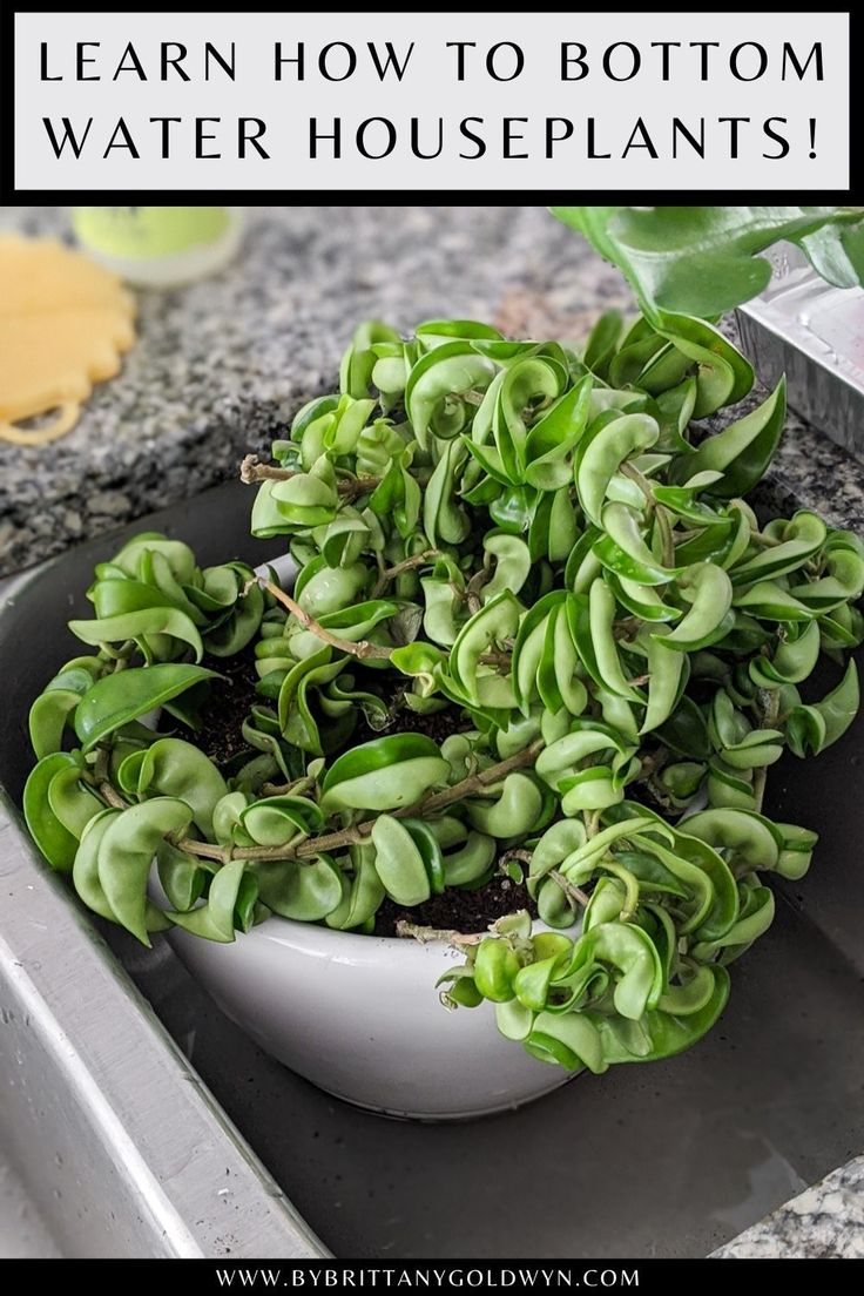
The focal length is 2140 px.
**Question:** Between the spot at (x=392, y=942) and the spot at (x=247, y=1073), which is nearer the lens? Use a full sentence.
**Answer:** Comparing the spot at (x=247, y=1073) and the spot at (x=392, y=942), the smaller distance from the camera belongs to the spot at (x=392, y=942).

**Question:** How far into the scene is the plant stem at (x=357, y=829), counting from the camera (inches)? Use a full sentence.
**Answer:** The plant stem at (x=357, y=829) appears at a camera distance of 29.1 inches.

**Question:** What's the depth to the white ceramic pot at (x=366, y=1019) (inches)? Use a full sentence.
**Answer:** The depth of the white ceramic pot at (x=366, y=1019) is 30.0 inches.

